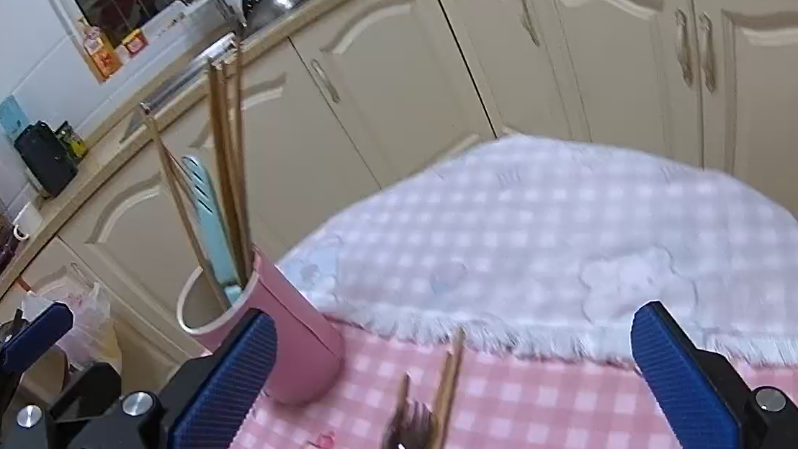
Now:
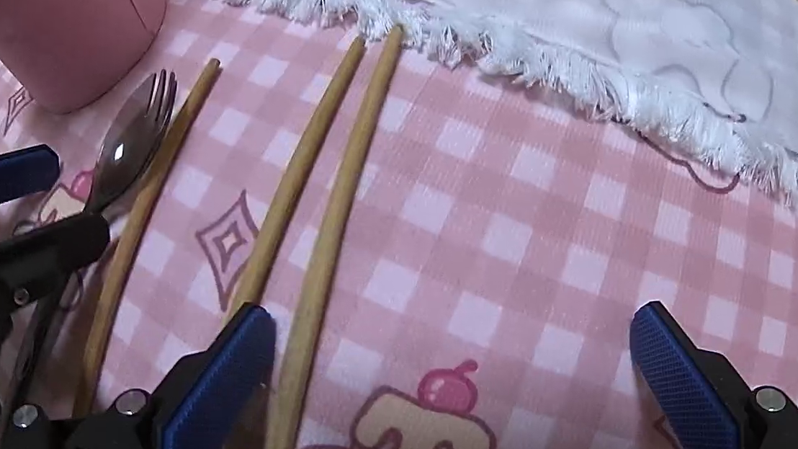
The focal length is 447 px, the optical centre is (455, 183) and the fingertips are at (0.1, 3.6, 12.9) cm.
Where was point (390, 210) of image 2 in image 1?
[483, 431]
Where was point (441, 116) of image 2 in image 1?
[501, 383]
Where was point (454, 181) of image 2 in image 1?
[511, 412]
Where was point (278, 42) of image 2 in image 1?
[415, 358]
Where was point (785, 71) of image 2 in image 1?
[714, 267]
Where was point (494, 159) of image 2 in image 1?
[528, 397]
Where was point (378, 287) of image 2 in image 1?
out of view
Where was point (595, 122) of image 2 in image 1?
[578, 363]
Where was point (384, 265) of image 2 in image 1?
out of view
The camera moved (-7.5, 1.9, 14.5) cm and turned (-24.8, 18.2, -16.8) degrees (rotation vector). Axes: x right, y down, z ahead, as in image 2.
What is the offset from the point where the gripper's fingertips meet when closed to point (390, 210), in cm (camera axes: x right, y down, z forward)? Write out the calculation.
Same point in image 1: (483, 431)
Lens distortion: too large to triangulate
Depth by eye: about 12.5 cm
Right of the camera = (x - centre x) * depth / focal length = (390 - 455) * 12.5 / 447 = -1.8 cm
Down from the camera = (y - centre y) * depth / focal length = (210 - 183) * 12.5 / 447 = 0.8 cm
From the fingertips = (right, down, depth) - fingertips = (-1.8, 0.8, 12.5) - (0.1, 3.6, 12.9) = (-1.9, -2.8, -0.4) cm
Would closing now pinch that exact spot? no
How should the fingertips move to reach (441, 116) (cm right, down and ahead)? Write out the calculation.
Same point in image 1: (501, 383)
Lens distortion: small
Without the rotation = (501, 383) rotated by (24.8, -18.2, 16.8) degrees = (330, 165)
Disparity in x = 330 - 441 = -111 px
Pixels from centre = 330 - 455 = -125 px
Depth = (focal length * move right - pixels from centre * move ahead) / disparity = (447 * (-7.5) - (-125) * 14.5) / (-111) = (-3352.5 - (-1812.5)) / (-111) = -1540 / (-111) = 13.9 cm
Right of the camera = (x - centre x) * depth / focal length = (441 - 455) * 13.9 / 447 = -0.4 cm
Down from the camera = (y - centre y) * depth / focal length = (116 - 183) * 13.9 / 447 = -2.1 cm
From the fingertips = (right, down, depth) - fingertips = (-0.4, -2.1, 13.9) - (0.1, 3.6, 12.9) = (-0.5, -5.7, 1.0) cm
Would closing now pinch that exact spot? no
